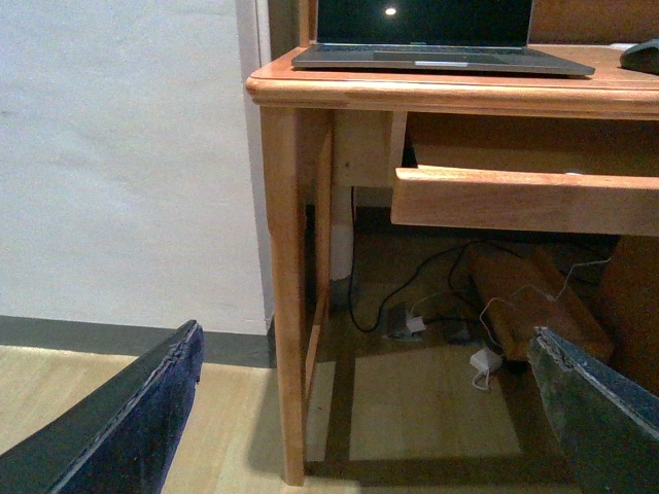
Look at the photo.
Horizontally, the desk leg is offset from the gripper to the left.
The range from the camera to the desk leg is 414 millimeters.
